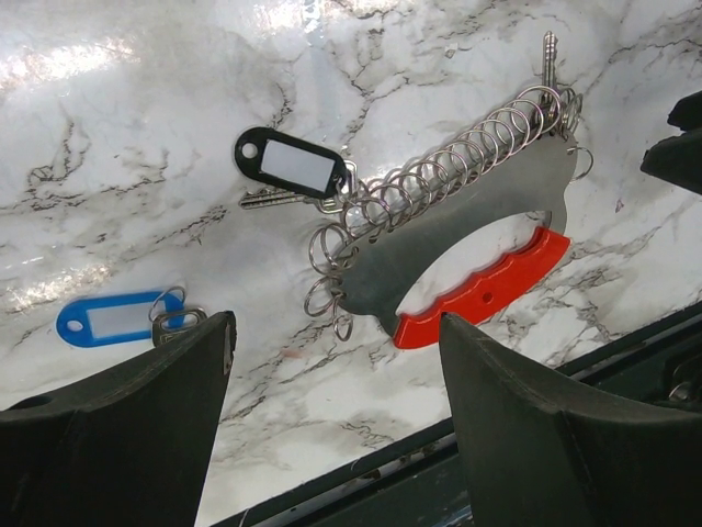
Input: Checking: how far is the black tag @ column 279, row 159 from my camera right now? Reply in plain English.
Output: The estimated depth of the black tag @ column 279, row 159 from the camera is 18.0 centimetres.
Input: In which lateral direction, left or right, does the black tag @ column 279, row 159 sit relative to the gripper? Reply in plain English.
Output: To center on the black tag @ column 279, row 159, the arm must translate left.
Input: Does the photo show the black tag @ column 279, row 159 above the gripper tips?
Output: Yes.
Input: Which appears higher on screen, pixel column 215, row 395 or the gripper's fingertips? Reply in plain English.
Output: The gripper's fingertips are higher in the image.
